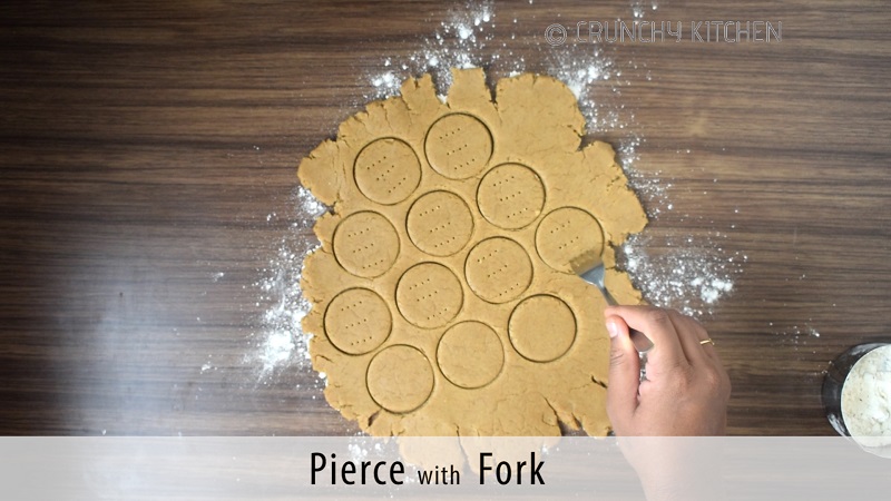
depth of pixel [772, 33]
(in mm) 726 millimetres.
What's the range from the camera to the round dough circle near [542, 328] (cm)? 71.1 centimetres.
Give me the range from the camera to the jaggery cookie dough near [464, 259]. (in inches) 28.3 inches.
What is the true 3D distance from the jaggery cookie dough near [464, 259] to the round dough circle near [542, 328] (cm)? 8.2 centimetres.
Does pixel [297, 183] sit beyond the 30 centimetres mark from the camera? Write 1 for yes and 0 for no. 1
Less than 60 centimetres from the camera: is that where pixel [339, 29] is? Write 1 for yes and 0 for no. 0
